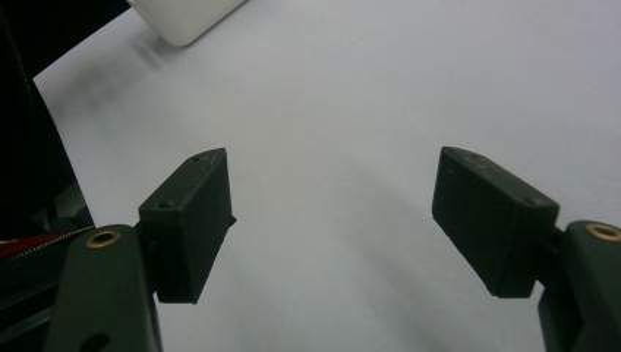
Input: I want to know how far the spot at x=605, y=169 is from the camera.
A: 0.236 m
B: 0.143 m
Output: B
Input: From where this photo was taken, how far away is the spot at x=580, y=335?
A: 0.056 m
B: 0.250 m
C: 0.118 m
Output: A
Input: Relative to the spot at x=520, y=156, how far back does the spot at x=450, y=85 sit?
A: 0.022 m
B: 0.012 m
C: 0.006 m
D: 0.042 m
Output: D
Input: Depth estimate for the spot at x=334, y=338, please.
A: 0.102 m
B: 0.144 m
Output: B
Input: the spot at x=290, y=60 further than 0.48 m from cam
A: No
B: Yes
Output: A
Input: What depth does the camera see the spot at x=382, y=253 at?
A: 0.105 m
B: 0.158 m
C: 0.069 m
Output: B
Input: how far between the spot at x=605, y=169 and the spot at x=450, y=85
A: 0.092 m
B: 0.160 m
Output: A
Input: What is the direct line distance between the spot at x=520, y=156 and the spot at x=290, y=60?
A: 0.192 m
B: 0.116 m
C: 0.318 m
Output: A
